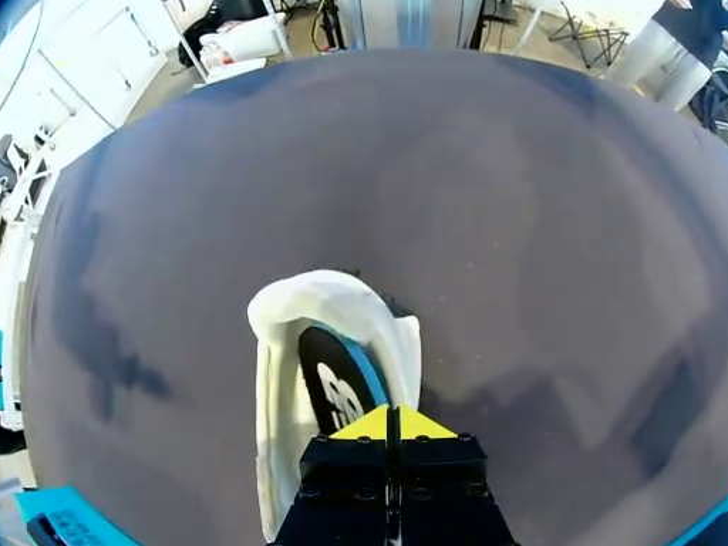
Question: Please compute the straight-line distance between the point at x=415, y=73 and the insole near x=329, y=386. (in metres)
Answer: 0.338 m

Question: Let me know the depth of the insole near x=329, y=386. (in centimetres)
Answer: 12.8 cm

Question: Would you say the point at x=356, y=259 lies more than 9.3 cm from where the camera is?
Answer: Yep

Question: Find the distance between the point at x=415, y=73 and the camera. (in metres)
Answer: 0.293 m

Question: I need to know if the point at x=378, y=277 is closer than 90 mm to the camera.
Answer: Nope

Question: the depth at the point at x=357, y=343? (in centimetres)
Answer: 11.2 cm

